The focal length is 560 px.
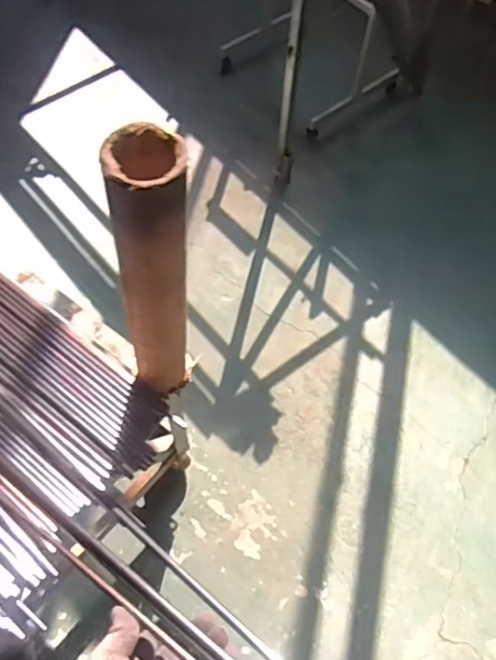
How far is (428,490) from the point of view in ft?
4.79

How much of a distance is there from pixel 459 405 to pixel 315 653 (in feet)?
2.62

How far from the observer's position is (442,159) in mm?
2415

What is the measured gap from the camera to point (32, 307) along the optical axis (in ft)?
3.55

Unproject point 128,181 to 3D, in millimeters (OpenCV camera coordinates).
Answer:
(-122, -146, 587)

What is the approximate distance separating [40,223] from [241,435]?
111.6 cm

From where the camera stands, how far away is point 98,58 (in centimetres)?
245.8

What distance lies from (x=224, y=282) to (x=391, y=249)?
658 mm

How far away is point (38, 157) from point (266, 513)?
155.1cm

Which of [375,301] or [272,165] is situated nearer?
[375,301]

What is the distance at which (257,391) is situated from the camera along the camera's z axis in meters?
1.62

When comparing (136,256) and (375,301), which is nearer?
(136,256)

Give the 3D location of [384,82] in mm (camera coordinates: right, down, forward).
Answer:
(542, -966, 2402)

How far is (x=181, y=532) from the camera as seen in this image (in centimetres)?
137.5

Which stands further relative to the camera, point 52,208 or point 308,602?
point 52,208

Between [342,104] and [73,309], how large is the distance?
4.888 feet

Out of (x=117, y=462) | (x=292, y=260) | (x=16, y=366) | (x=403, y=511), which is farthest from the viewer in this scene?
(x=292, y=260)

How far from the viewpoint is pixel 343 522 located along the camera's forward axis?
1.40m

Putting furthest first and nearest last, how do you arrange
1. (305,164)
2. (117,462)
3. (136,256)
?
(305,164) > (117,462) > (136,256)

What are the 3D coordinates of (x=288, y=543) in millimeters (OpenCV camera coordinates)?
(105, 554, 1372)

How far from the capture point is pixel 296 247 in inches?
76.17

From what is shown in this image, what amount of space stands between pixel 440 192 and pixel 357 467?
1214 mm

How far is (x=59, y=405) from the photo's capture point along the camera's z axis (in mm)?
987
